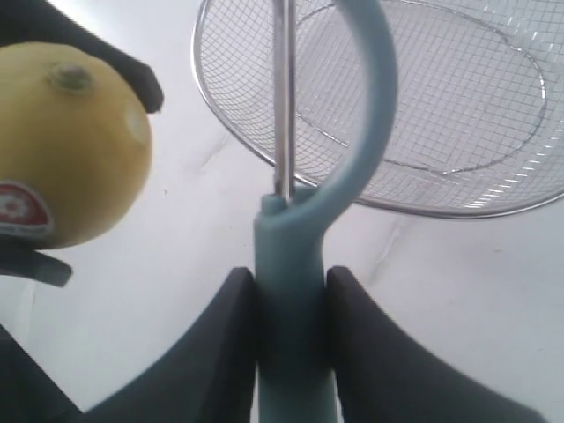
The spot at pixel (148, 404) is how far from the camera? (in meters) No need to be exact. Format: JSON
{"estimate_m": 0.06}
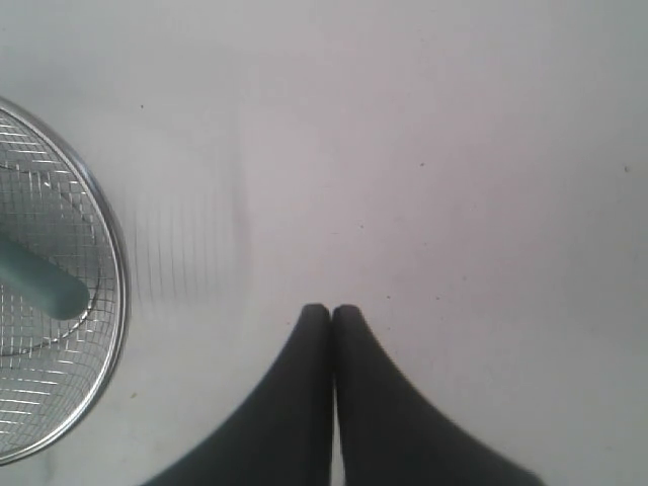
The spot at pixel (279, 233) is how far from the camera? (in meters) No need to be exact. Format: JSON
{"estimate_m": 0.28}
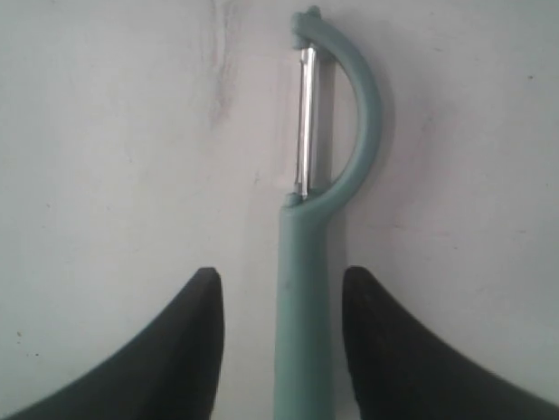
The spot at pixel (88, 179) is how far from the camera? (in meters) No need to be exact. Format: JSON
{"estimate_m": 0.18}
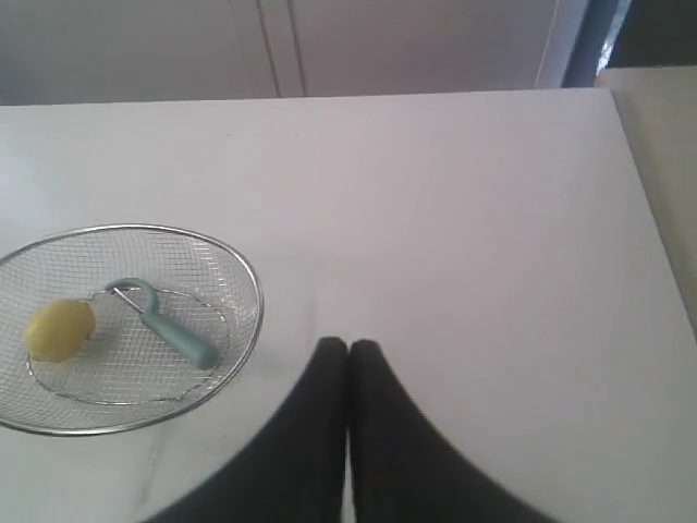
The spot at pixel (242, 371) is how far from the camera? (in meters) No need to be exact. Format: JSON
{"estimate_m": 0.54}
